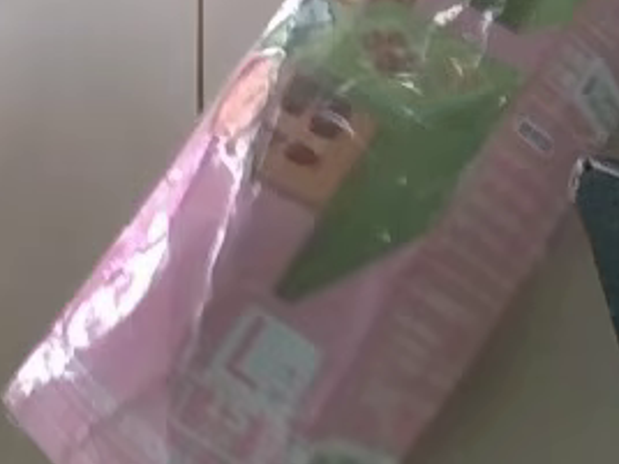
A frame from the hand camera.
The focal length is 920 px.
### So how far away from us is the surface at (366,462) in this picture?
Its depth is about 161 mm.

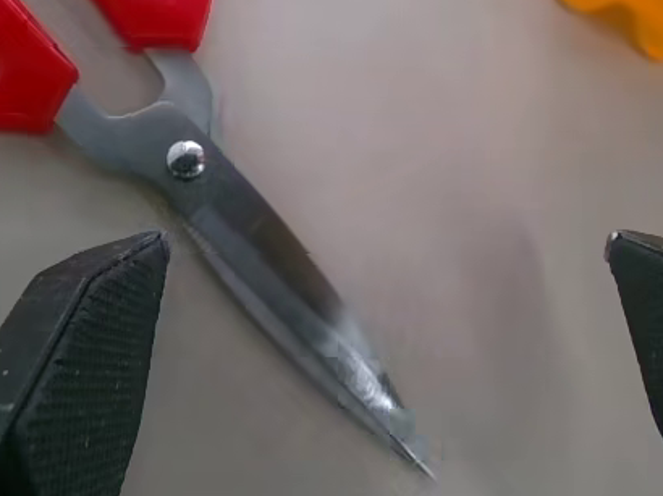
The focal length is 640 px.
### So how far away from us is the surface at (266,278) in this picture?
Its depth is about 105 mm.

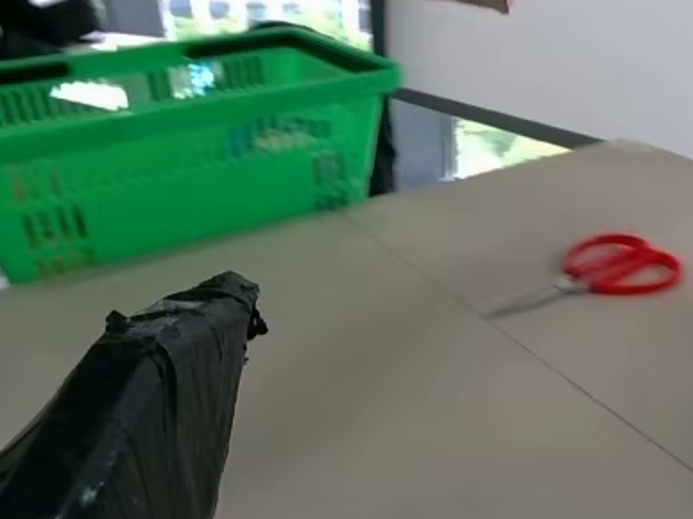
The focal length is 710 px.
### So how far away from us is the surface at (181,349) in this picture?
Its depth is about 77 mm.

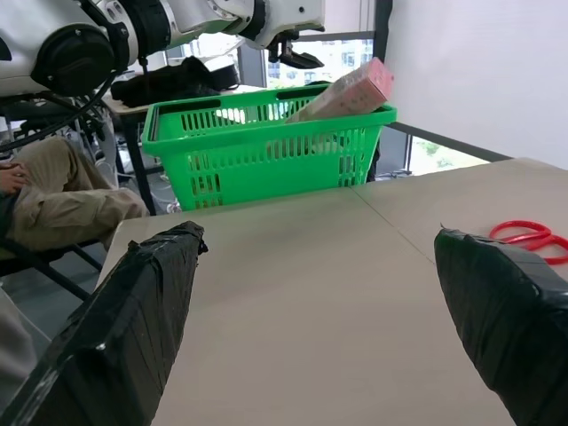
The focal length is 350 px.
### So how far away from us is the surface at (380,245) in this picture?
Its depth is about 435 mm.

